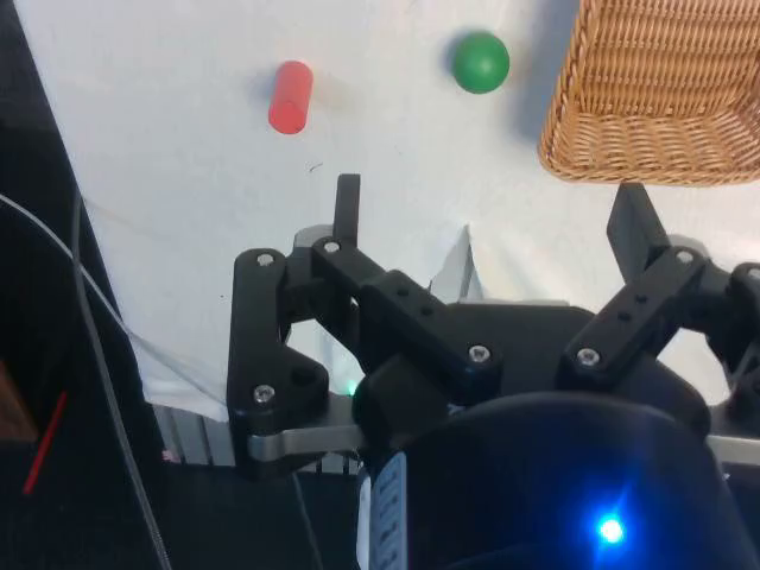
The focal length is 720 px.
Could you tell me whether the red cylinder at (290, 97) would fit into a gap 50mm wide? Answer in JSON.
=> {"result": true}
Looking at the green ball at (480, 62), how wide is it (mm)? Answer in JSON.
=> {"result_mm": 40}
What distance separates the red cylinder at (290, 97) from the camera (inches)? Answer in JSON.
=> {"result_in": 21.4}
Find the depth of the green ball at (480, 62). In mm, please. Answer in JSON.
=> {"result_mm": 530}
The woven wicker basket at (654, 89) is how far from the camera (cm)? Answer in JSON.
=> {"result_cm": 56.7}
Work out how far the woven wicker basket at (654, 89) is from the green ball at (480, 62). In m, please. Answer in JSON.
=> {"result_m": 0.146}
